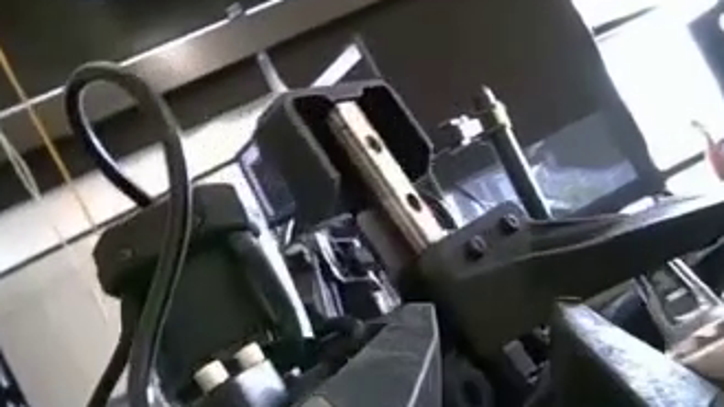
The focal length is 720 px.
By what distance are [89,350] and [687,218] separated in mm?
2859

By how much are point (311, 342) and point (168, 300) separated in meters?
0.050

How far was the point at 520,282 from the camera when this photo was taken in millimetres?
174

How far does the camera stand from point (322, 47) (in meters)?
3.343

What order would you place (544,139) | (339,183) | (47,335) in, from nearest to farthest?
(339,183) < (47,335) < (544,139)

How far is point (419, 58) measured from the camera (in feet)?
10.882

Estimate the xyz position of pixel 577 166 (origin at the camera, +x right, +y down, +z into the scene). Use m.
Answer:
(1.020, -0.176, 3.277)

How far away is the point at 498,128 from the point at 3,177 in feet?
8.153

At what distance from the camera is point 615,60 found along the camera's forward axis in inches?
131.98

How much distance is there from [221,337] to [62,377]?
9.120 feet

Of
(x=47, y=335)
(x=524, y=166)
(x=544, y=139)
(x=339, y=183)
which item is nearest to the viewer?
(x=339, y=183)

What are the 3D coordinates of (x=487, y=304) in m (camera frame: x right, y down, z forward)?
(0.032, 0.025, 0.175)

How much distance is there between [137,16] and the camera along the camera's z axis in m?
3.312

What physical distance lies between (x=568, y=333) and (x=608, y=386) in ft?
0.049

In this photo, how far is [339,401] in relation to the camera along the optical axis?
0.240ft

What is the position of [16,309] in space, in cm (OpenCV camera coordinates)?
(-128.3, 39.7, 279.4)

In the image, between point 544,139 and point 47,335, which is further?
point 544,139

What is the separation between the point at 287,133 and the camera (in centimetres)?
18.9

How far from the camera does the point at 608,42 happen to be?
3.365 meters

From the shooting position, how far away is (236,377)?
236 mm

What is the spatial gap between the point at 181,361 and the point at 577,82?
331.2 centimetres

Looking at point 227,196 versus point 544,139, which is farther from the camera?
point 544,139

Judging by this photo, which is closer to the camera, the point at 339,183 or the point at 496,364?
the point at 496,364
